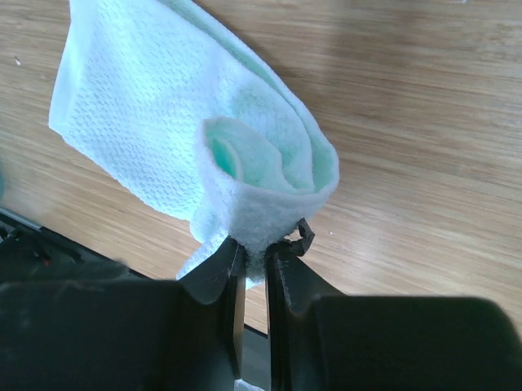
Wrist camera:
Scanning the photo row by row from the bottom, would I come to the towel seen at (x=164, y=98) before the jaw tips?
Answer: No.
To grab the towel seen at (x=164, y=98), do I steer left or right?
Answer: Left.
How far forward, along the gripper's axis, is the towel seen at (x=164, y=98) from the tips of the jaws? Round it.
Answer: Looks like 0.07 meters.
